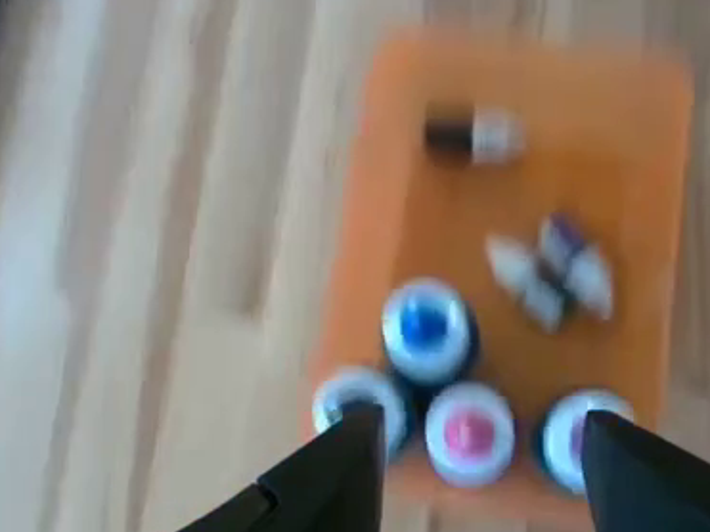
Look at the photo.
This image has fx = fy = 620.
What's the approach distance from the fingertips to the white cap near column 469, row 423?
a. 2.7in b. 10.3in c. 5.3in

a. 2.7in

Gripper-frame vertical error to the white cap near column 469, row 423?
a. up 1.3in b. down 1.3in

b. down 1.3in

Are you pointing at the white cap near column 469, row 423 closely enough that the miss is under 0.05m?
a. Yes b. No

a. Yes

